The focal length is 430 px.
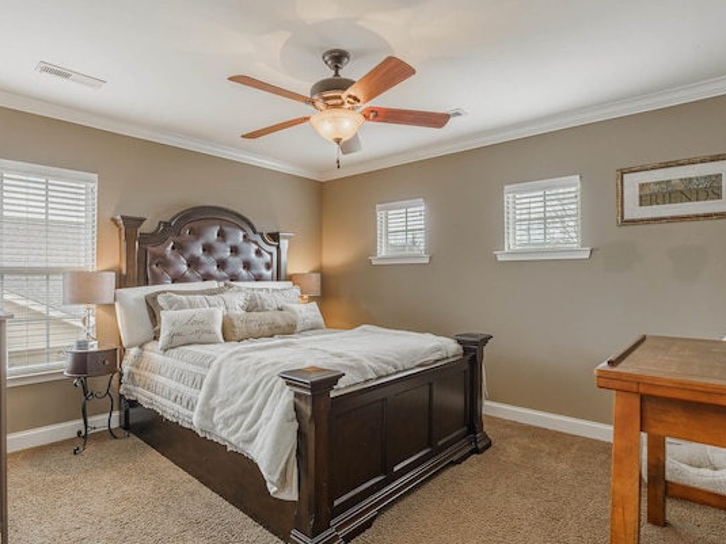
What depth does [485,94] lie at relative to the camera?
3.18 metres

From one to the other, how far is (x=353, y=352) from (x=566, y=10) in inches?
82.7

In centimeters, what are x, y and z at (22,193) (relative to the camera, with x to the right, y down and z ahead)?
(-255, -59, 313)

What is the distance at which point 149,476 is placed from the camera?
2675 mm

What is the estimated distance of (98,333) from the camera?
3.47m

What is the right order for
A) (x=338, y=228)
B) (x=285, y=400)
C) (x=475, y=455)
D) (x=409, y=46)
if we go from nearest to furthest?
(x=285, y=400), (x=409, y=46), (x=475, y=455), (x=338, y=228)

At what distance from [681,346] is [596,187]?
2093 mm

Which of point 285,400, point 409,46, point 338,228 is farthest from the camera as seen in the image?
point 338,228

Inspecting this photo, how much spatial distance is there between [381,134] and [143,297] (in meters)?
2.50

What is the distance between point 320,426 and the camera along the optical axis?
1928 mm

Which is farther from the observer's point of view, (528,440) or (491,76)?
(528,440)

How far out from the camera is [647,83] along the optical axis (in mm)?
3031

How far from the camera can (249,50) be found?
2484mm

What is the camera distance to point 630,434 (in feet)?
4.22

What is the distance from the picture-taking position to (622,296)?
134 inches

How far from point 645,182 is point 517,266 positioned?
1.12 metres

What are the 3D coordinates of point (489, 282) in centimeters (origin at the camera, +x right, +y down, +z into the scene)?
(116, 10, 406)

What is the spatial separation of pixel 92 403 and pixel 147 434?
0.66 metres

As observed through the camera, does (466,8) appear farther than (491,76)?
No

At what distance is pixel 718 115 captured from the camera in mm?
3051

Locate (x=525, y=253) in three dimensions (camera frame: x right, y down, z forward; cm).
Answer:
(140, -16, 381)

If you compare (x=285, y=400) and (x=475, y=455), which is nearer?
(x=285, y=400)

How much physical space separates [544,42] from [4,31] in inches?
116
